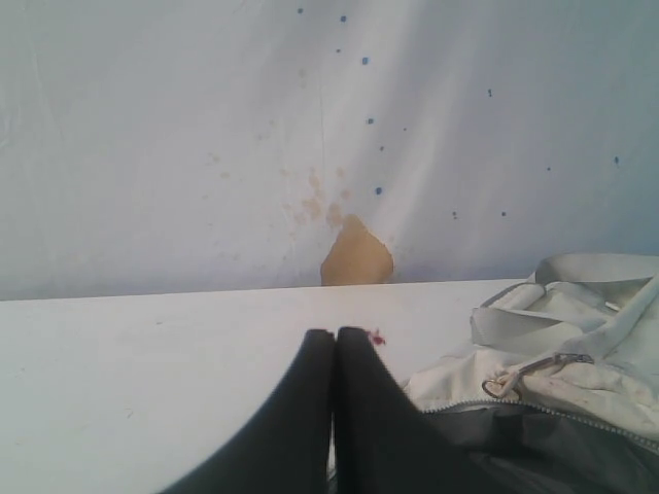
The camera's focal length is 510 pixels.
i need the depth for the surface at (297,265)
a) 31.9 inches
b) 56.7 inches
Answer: a
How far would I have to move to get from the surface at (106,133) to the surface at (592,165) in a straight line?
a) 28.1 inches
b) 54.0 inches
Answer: a
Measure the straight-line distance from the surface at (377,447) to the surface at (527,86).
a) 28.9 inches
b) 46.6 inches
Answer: a
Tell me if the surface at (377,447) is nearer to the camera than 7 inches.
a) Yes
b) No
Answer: a
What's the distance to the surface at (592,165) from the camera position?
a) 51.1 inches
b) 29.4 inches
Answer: b
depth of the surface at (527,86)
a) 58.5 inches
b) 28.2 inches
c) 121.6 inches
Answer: b
